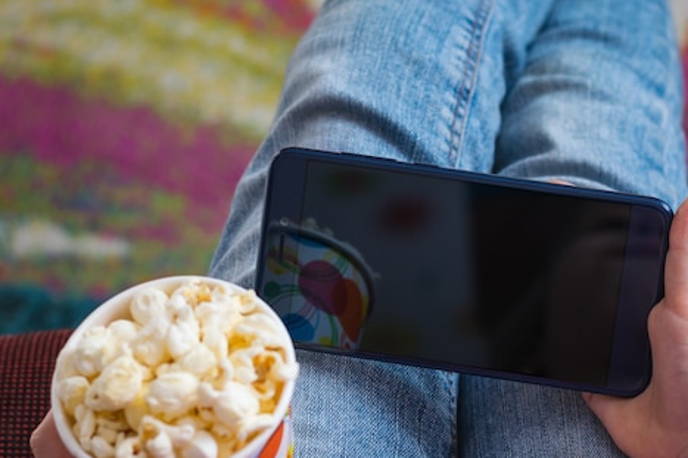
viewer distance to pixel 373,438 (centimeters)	48.6
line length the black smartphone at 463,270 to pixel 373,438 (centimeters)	7.3
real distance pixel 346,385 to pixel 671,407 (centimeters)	12.3
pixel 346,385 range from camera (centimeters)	49.1
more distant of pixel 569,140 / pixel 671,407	pixel 569,140
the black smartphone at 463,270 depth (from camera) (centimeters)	49.2
